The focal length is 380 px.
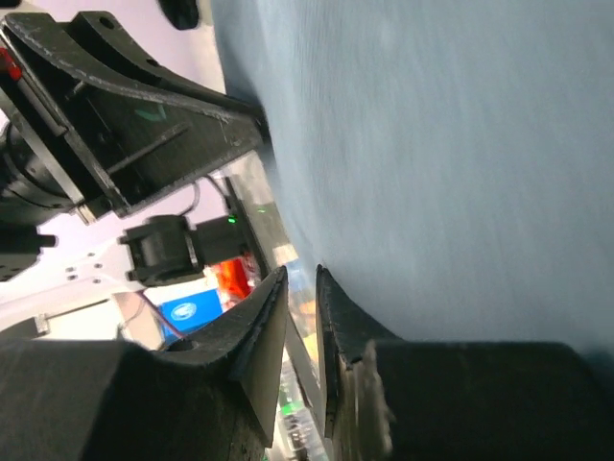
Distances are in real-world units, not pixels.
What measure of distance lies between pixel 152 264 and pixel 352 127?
417 mm

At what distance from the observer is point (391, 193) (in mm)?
94

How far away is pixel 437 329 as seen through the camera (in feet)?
0.30

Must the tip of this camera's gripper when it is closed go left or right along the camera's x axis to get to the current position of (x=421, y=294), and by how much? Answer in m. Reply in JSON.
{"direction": "right", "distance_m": 0.032}

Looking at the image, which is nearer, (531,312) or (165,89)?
(531,312)

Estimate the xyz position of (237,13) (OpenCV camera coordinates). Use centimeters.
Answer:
(-3.5, -9.6, 16.8)

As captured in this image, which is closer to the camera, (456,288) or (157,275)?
(456,288)

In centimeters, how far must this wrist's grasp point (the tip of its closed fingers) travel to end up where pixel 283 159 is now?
5.6

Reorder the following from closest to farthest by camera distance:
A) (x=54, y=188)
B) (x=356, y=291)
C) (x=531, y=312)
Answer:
(x=531, y=312) < (x=356, y=291) < (x=54, y=188)

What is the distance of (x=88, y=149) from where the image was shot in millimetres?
180

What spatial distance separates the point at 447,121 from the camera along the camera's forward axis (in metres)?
0.07

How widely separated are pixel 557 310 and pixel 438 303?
1.31 inches

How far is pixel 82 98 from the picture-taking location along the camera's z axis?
182 millimetres

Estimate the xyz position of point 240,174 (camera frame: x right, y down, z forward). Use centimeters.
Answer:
(-8.2, -6.0, 41.4)

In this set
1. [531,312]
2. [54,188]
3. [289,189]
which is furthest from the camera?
[54,188]

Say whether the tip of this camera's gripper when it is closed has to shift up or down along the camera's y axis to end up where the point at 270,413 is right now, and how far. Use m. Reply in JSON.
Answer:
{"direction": "down", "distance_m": 0.029}

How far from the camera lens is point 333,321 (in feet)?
0.29

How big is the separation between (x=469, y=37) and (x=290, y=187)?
125 mm

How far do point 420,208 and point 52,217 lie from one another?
268 mm

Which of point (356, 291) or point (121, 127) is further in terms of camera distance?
point (121, 127)

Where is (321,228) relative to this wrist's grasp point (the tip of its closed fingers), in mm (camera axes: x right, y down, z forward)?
(8, -19, 4)

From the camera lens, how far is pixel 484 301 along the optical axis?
0.235 ft

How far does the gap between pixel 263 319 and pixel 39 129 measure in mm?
167

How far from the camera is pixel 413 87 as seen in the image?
0.240ft

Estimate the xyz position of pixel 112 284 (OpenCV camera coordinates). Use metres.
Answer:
(-0.242, 0.067, 0.448)

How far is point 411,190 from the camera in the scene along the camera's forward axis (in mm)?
85

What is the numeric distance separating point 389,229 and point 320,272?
41mm
